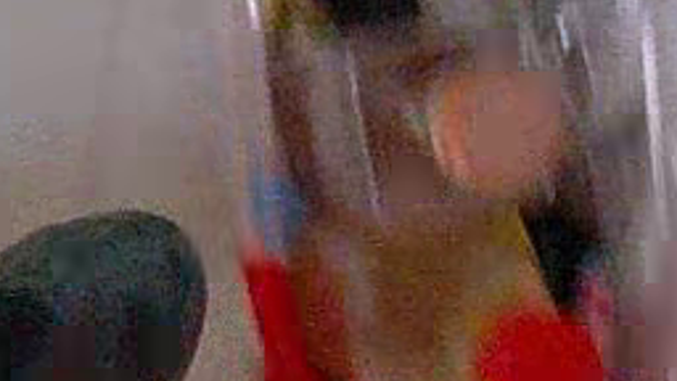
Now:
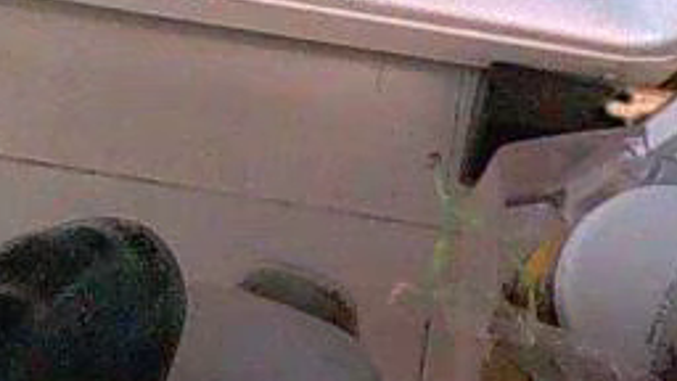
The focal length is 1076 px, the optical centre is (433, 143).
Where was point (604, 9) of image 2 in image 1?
out of view
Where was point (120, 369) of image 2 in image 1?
on the gripper
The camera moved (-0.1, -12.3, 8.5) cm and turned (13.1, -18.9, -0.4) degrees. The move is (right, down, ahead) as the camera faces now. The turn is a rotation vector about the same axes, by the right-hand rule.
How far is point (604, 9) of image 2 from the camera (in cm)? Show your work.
Match in image 1: out of view, so can't triangulate
Depth ≈ 49.7 cm
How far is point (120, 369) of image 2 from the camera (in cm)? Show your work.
Match in image 1: it moves with the camera, so can't triangulate
Depth ≈ 9.3 cm
